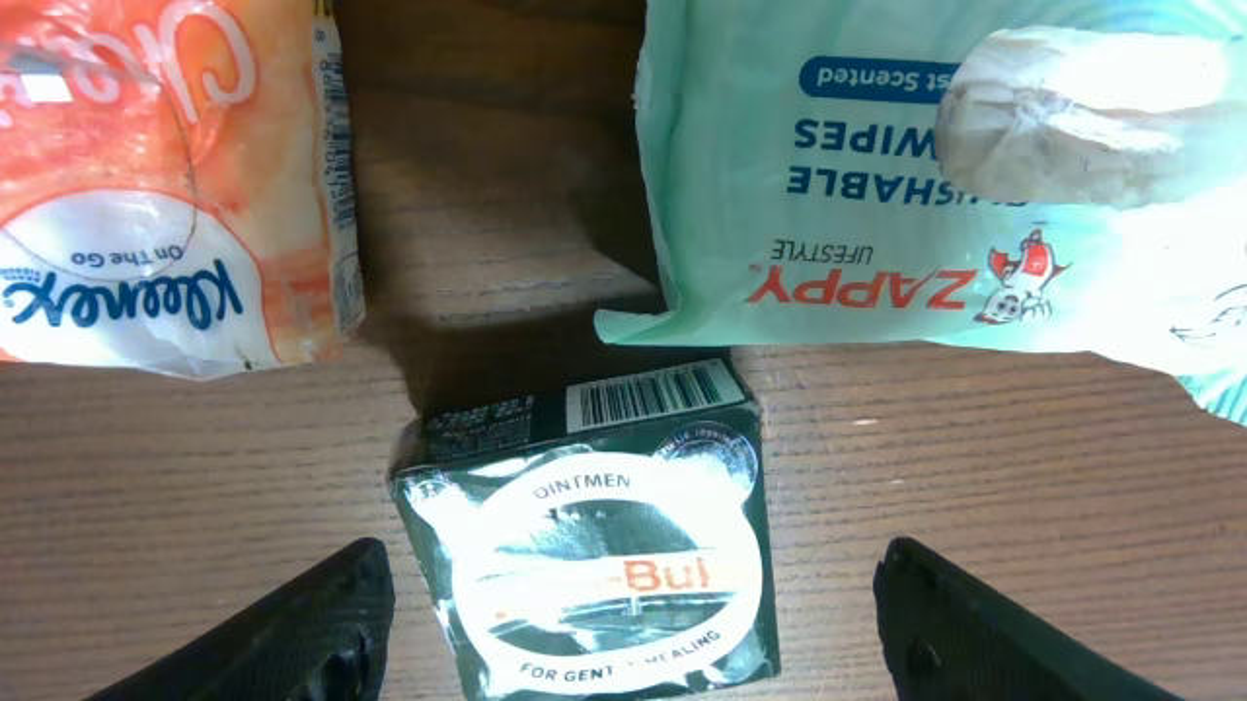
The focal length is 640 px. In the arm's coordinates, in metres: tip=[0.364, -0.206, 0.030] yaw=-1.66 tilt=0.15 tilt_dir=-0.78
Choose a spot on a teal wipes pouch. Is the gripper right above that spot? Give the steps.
Teal wipes pouch: at (825, 244)
Where the gripper would land: (615, 524)
Error right in the picture ≈ 0.028 m
Error up in the picture ≈ 0.050 m
Picture right, in the arm's axes = (cos(yaw), sin(yaw)) = (cos(-1.66), sin(-1.66)) = (-0.089, -0.996)
Picture up, in the arm's axes = (-sin(yaw), cos(yaw)) = (0.996, -0.089)
Move = error right × picture right + error up × picture up = 0.028 × (-0.089, -0.996) + 0.050 × (0.996, -0.089) = (0.047, -0.032) m
New position = tip + move = (0.364, -0.206) + (0.047, -0.032) = (0.411, -0.238) m
Distance to move = √(0.047² + (-0.032)²) = 0.057 m
Lined up (within 0.02 m)? 0.057 ≥ 0.02, so no
